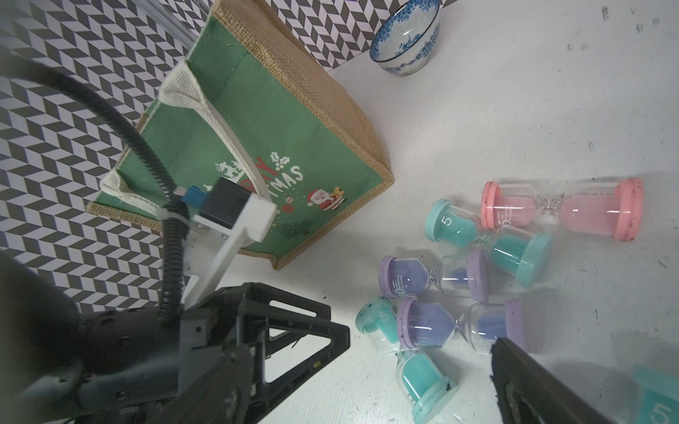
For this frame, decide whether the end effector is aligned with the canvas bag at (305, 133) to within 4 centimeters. No
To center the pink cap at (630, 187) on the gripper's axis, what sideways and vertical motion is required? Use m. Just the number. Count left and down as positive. [-0.191, -0.035]
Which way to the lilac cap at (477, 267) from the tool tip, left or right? right
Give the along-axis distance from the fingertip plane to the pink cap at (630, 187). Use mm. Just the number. 97
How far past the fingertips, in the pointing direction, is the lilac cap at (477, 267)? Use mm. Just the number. 102
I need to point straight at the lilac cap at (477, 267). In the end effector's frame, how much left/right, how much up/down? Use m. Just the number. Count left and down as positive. [-0.101, 0.034]
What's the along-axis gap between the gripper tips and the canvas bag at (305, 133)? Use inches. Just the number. 8.1
